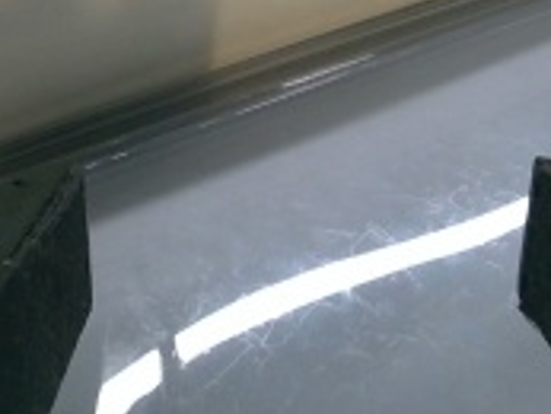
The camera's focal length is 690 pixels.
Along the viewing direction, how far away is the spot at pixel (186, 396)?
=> 11.7 centimetres
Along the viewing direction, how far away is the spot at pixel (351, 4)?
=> 15.6 centimetres
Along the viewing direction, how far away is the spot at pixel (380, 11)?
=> 16.5 centimetres
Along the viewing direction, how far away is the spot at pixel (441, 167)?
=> 14.9 centimetres
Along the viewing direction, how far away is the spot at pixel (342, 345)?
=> 12.5 centimetres
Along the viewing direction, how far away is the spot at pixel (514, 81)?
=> 16.6 centimetres
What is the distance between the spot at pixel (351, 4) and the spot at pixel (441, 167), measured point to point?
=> 4.2 centimetres
